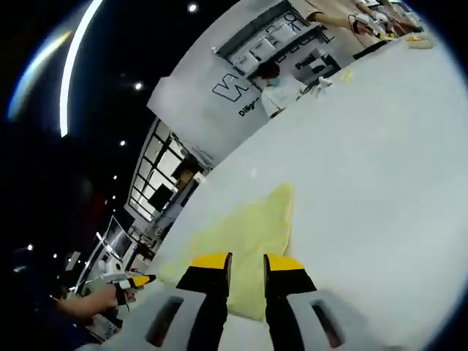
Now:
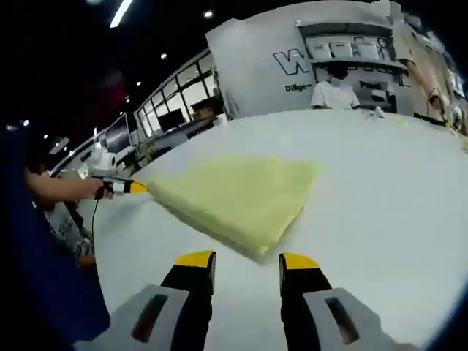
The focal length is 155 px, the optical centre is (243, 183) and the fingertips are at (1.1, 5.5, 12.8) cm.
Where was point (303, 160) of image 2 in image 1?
[277, 186]
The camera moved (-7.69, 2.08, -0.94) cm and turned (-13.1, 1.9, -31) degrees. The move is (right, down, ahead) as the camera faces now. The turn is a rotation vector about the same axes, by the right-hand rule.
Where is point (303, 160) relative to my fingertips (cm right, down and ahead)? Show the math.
Match in image 1: (277, 186)
Lens distortion: too large to triangulate
Estimated depth: about 32.7 cm
Right of the camera: about 13.5 cm
Down from the camera: about -5.1 cm
From the fingertips = (right, down, depth) - fingertips = (13.5, -5.1, 32.7) - (1.1, 5.5, 12.8) = (12.4, -10.6, 19.9) cm
If I closed now, would that point be between the fingertips? no
